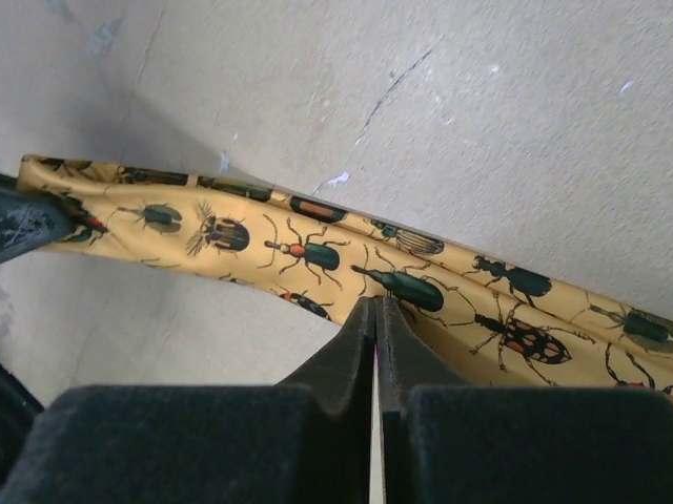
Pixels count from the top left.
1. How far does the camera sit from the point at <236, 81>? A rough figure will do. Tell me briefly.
Roughly 0.17 metres from the viewpoint.
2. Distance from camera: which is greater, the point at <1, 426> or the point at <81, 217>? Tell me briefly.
The point at <1, 426>, it's more distant.
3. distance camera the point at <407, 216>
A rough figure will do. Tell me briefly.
0.14 metres, roughly.
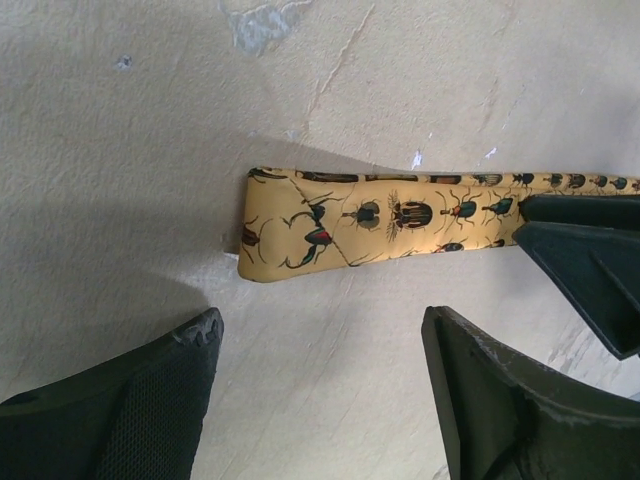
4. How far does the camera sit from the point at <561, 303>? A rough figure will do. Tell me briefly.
Roughly 0.33 metres from the viewpoint.
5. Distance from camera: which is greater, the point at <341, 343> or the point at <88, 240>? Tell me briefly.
The point at <341, 343>, it's more distant.
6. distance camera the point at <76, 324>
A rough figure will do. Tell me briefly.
0.13 metres, roughly.
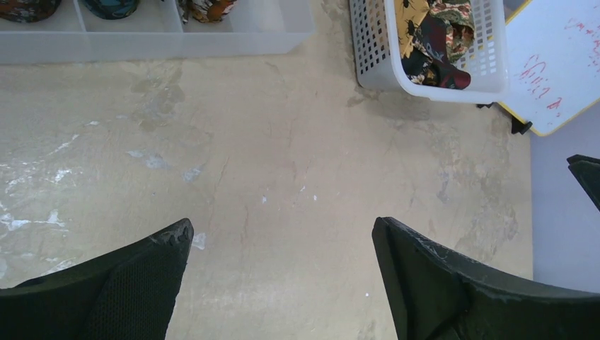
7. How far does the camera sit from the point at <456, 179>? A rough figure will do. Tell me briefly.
Roughly 0.56 metres from the viewpoint.
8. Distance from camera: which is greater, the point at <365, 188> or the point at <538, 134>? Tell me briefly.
The point at <538, 134>, it's more distant.
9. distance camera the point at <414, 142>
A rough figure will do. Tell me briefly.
0.50 metres, roughly.
